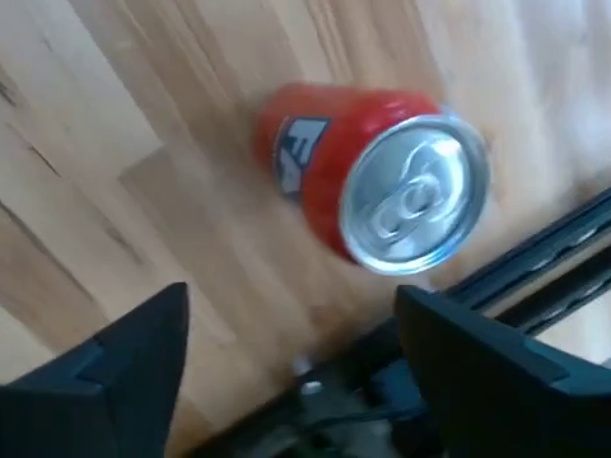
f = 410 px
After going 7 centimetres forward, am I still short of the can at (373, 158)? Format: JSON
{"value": false}
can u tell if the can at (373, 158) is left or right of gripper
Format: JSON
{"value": "right"}
